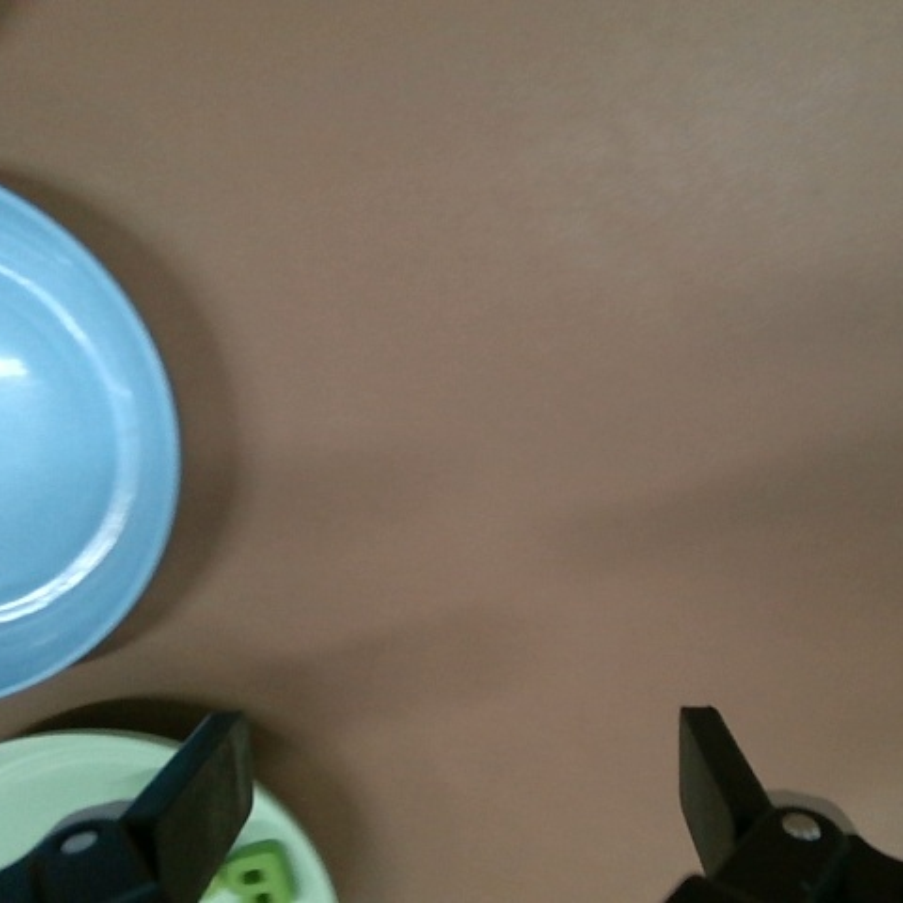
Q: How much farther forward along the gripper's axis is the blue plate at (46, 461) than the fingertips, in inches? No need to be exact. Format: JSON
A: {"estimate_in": 5}
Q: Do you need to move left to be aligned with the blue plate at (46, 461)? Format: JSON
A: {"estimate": true}
